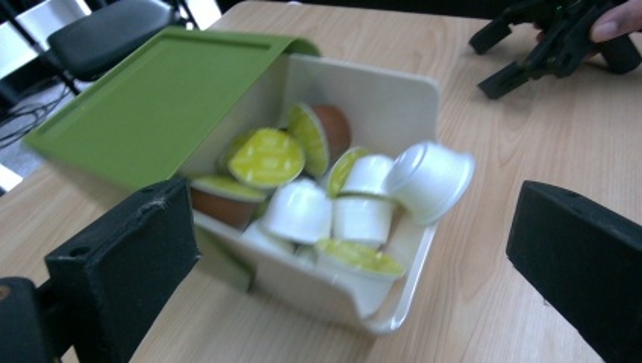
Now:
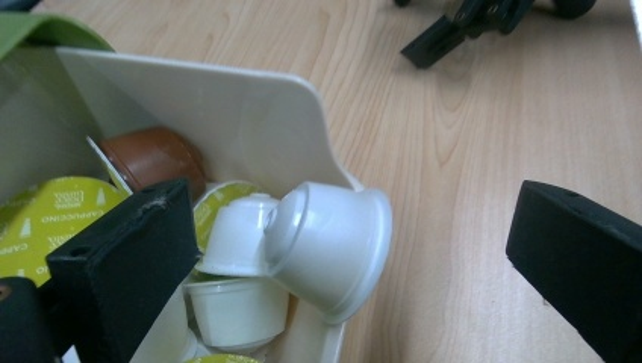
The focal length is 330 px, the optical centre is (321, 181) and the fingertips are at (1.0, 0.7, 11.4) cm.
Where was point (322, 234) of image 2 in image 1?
[431, 170]
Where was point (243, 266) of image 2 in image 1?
[373, 189]
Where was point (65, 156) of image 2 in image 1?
[264, 117]
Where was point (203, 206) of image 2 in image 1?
[344, 158]
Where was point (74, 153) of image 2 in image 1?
[266, 116]
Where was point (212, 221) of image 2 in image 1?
[351, 166]
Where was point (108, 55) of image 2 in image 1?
[317, 59]
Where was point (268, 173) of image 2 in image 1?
[386, 141]
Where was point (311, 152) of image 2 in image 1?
[423, 129]
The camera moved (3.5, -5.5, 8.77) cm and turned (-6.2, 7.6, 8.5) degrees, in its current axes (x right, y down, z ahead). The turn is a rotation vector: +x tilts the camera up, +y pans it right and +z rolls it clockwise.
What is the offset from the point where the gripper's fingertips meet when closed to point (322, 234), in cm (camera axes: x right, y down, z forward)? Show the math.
In image 1: (431, 170)
Lens distortion: small
Corrected for the turn = (431, 170) rotated by (6.2, -7.6, -8.5) degrees = (380, 122)
Shift in y = 122 - 234 = -112 px
Pixels from centre = 122 - 181 = -59 px
Depth = (focal length · move down - pixels from centre · move ahead) / shift = (330 · (-5.5) - (-59) · 8.77) / (-112) = (-1815 - (-517.43)) / (-112) = -1297.57 / (-112) = 11.6 cm
Right of the camera = (x - centre x) · depth / focal length = (322 - 321) · 11.6 / 330 = 0.0 cm
Down from the camera = (y - centre y) · depth / focal length = (234 - 181) · 11.6 / 330 = 1.9 cm
From the fingertips = (right, down, depth) - fingertips = (0.0, 1.9, 11.6) - (1.0, 0.7, 11.4) = (-1.0, 1.2, 0.2) cm
Between the fingers? maybe
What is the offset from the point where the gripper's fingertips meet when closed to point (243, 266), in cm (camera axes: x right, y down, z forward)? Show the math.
In image 1: (373, 189)
Lens distortion: small
Corrected for the turn = (373, 189) rotated by (6.2, -7.6, -8.5) degrees = (327, 149)
Shift in y = 149 - 266 = -117 px
Pixels from centre = 149 - 181 = -32 px
Depth = (focal length · move down - pixels from centre · move ahead) / shift = (330 · (-5.5) - (-32) · 8.77) / (-117) = (-1815 - (-280.64)) / (-117) = -1534.36 / (-117) = 13.1 cm
Right of the camera = (x - centre x) · depth / focal length = (243 - 321) · 13.1 / 330 = -3.1 cm
Down from the camera = (y - centre y) · depth / focal length = (266 - 181) · 13.1 / 330 = 3.4 cm
From the fingertips = (right, down, depth) - fingertips = (-3.1, 3.4, 13.1) - (1.0, 0.7, 11.4) = (-4.1, 2.7, 1.7) cm
Between the fingers? no
